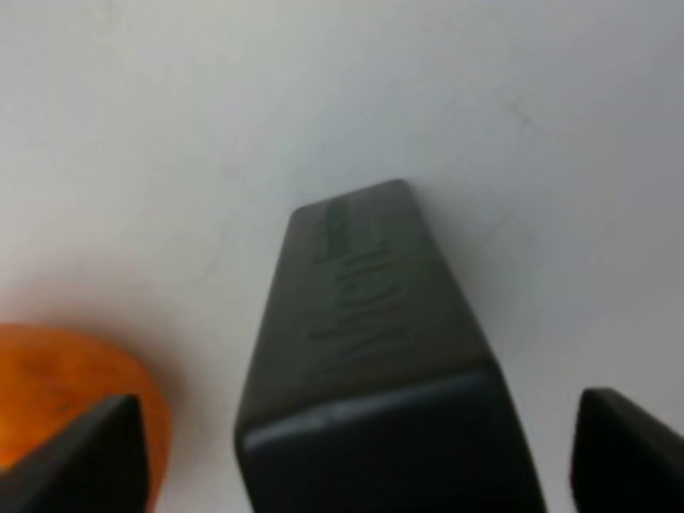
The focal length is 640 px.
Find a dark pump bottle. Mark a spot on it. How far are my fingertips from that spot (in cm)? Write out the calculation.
Where the fingertips would meet: at (367, 427), depth ≈ 12.0 cm
Dark pump bottle: at (369, 322), depth ≈ 9.2 cm
Ahead = object depth − fingertip depth = 9.2 − 12.0 = -2.8 cm
Right of the fingertips ≈ -0.1 cm
Down from the fingertips ≈ -2.2 cm
Distance = √(ahead² + right² + down²) = √((-2.8)² + (-0.1)² + (-2.2)²) = 3.6 cm
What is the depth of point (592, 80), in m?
0.158
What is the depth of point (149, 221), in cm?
16.9
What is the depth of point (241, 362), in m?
0.184
